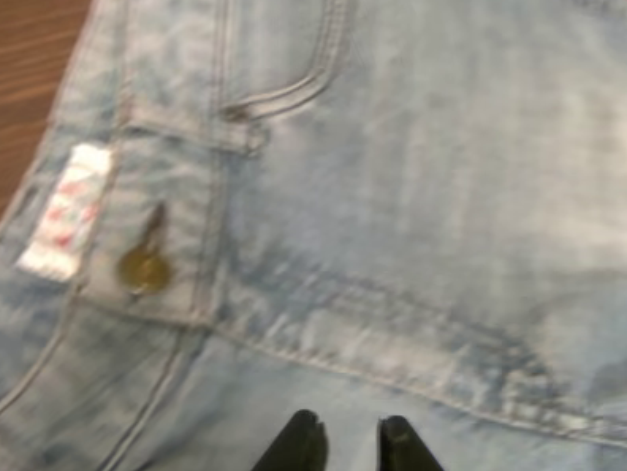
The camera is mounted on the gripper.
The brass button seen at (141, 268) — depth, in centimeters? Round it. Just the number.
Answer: 20
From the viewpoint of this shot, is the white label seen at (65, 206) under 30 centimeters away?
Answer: yep
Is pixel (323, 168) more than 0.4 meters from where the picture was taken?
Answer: nope
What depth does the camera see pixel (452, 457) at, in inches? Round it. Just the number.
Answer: 8
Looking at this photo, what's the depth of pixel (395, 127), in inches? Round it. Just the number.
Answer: 9
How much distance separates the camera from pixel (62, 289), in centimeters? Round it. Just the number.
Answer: 19
